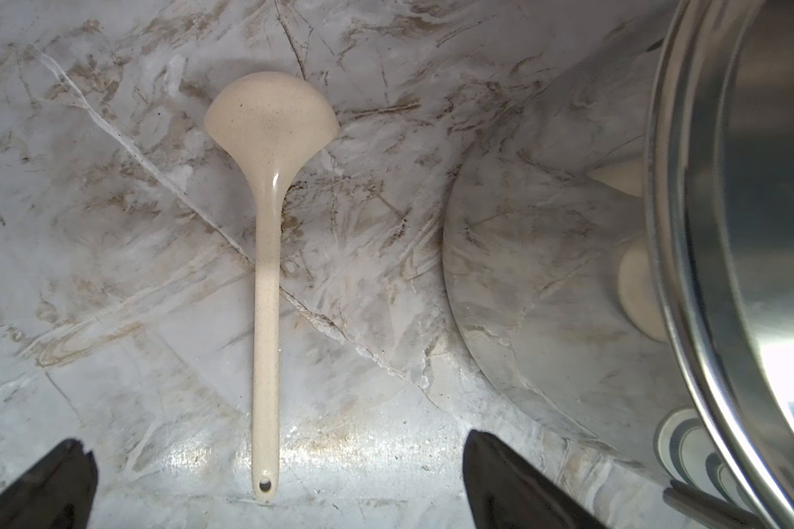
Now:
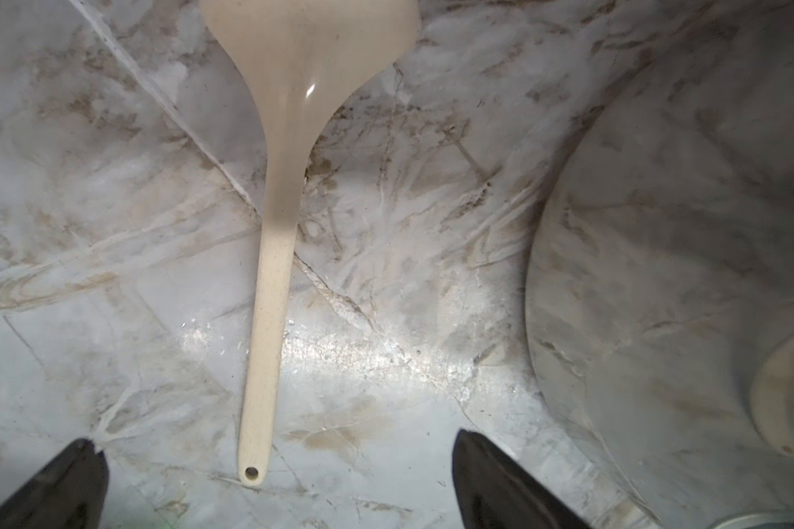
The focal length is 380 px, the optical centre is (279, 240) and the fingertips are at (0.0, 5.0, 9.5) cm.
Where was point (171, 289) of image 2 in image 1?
[187, 328]
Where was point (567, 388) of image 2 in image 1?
[501, 358]
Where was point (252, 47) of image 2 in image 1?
[241, 143]
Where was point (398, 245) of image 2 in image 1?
[352, 270]
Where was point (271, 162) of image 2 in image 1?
[259, 216]
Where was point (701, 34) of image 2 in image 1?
[506, 115]
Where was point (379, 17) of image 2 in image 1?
[312, 120]
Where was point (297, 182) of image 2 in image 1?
[276, 233]
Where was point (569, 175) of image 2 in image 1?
[454, 207]
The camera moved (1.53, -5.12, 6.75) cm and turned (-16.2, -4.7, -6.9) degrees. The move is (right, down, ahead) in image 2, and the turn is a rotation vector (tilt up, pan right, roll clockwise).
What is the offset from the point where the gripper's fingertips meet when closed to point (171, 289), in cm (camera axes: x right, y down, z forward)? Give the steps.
Same point in image 1: (187, 328)
Lens distortion: small
With the camera's turn undone = (187, 328) rotated by (16.2, 4.7, 6.9) degrees = (218, 209)
Disparity in y = 209 - 289 = -80 px
Pixels from centre = 209 - 240 = -31 px
Depth = (focal length * move down - pixels from centre * move ahead) / disparity = (380 * (-5.12) - (-31) * 6.75) / (-80) = (-1945.6 - (-209.25)) / (-80) = -1736.35 / (-80) = 21.7 cm
Right of the camera ≈ -6.2 cm
Down from the camera ≈ 2.6 cm
Offset = (right, down, depth) - fingertips = (-6.2, 2.6, 21.7) - (0.0, 5.0, 9.5) = (-6.2, -2.4, 12.2) cm
Would the fingertips close on that exact spot? no
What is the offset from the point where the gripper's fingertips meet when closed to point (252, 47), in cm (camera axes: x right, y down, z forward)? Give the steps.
Same point in image 1: (241, 143)
Lens distortion: small
With the camera's turn undone = (241, 143) rotated by (16.2, 4.7, 6.9) degrees = (290, 14)
Disparity in x = 290 - 252 = 38 px
Pixels from centre = 290 - 279 = 11 px
Depth = (focal length * move right - pixels from centre * move ahead) / disparity = (380 * 1.53 - 11 * 6.75) / 38 = (581.4 - 74.25) / 38 = 507.15 / 38 = 13.3 cm
Right of the camera ≈ -1.0 cm
Down from the camera ≈ -6.3 cm
Offset = (right, down, depth) - fingertips = (-1.0, -6.3, 13.3) - (0.0, 5.0, 9.5) = (-1.0, -11.3, 3.8) cm
Would the fingertips close on that exact spot? no
